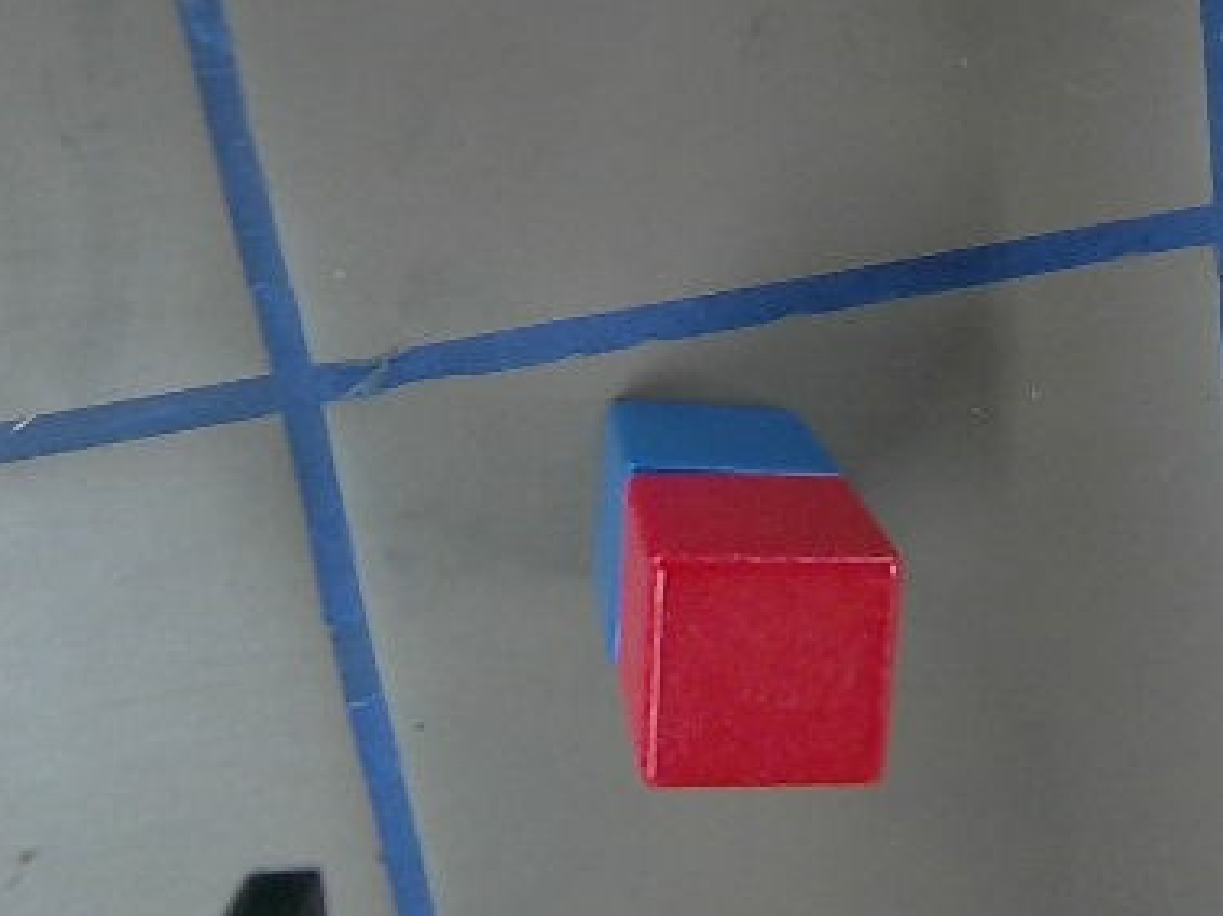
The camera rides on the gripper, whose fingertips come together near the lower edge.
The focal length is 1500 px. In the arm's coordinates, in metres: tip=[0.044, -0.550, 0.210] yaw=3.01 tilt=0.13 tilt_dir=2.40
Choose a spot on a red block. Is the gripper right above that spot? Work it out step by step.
Red block: at (761, 587)
Where the gripper would land: (645, 512)
Error right in the image ≈ 0.019 m
Error up in the image ≈ -0.010 m
Image right, in the arm's axes = (cos(yaw), sin(yaw)) = (cos(3.01), sin(3.01)) = (-0.991, 0.131)
Image up, in the arm's axes = (-sin(yaw), cos(yaw)) = (-0.131, -0.991)
Move = error right × image right + error up × image up = 0.019 × (-0.991, 0.131) + (-0.010) × (-0.131, -0.991) = (-0.018, 0.012) m
Target = tip + move = (0.044, -0.550) + (-0.018, 0.012) = (0.026, -0.538) m
Distance to move = √((-0.018)² + 0.012²) = 0.022 m
Lined up (within 0.02 m)? 0.022 ≥ 0.02, so no
